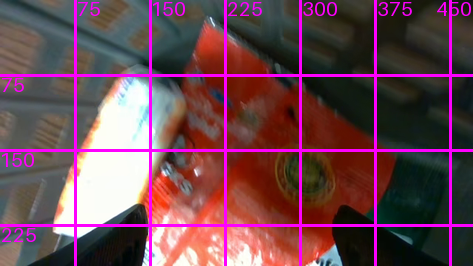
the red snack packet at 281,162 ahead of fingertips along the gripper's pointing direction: 2 cm.
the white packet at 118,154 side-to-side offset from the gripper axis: 5 cm to the left.
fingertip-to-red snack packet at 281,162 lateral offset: 2 cm to the right.
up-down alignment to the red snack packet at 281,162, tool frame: 1 cm up.
